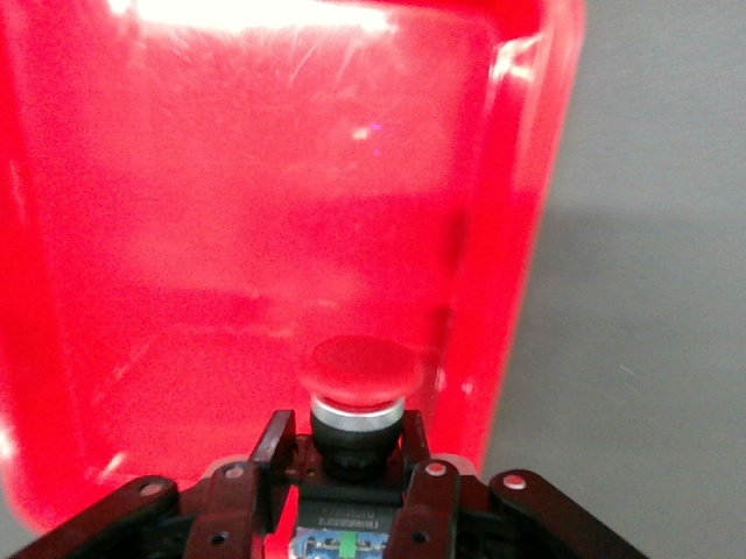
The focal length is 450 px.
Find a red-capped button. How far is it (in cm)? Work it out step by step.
Location: (358, 372)
Endpoints: (302, 370), (422, 370)
Apparent size = 422 - 302 = 120 px
True size ≈ 3.7 cm
Distance from the camera = focal length × true size / apparent size = 450 × 3.7 / 120 = 13.9 cm
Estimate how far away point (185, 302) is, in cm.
24.8
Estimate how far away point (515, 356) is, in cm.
25.7
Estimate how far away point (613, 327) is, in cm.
25.0
